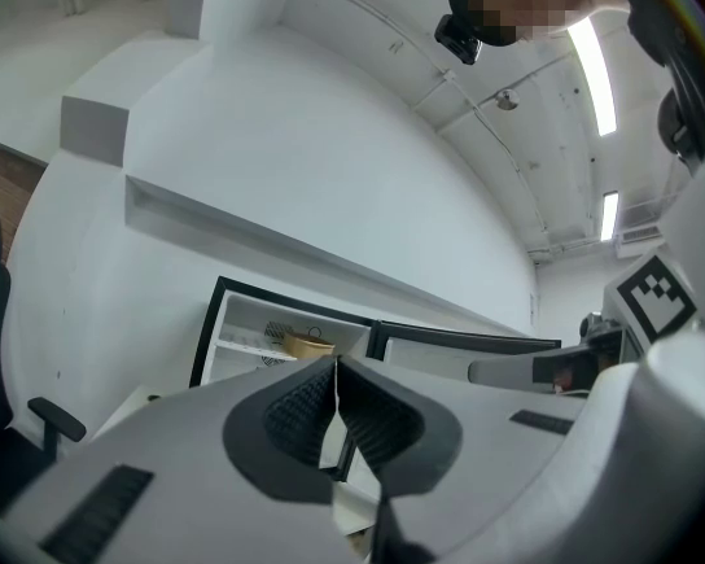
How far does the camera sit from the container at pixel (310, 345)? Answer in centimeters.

45.2 centimeters

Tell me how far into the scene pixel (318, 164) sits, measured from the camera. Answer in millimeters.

777 millimeters

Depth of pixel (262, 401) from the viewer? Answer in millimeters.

62 millimeters

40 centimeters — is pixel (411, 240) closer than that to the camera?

No

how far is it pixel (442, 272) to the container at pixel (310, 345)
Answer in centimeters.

108.9 centimeters

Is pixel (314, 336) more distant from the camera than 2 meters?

No

